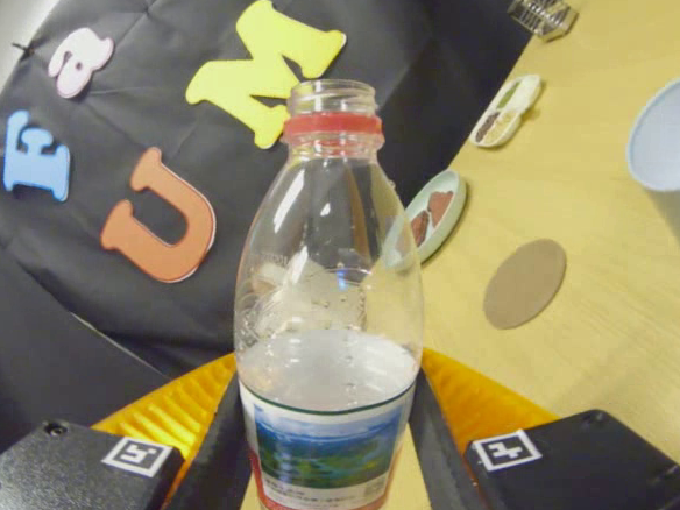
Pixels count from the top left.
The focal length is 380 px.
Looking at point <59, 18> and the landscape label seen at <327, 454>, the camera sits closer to the landscape label seen at <327, 454>.
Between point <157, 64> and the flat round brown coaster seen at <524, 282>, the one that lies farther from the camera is point <157, 64>.
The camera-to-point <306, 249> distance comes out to 0.102 m.
